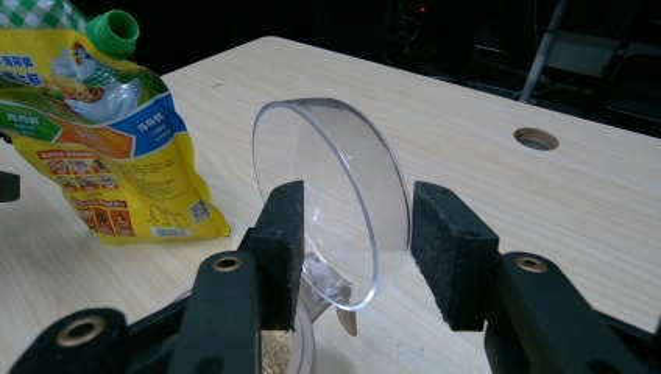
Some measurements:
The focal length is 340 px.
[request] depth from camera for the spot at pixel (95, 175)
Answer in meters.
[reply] 0.261 meters.
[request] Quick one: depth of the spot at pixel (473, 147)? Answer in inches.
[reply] 15.7 inches.
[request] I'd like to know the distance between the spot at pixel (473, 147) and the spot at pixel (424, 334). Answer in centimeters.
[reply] 24.4 centimeters.
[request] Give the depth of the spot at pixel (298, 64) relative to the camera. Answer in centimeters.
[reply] 58.6 centimeters.
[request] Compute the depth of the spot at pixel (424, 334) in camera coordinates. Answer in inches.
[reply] 9.3 inches.
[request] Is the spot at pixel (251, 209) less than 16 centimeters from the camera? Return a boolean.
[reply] False
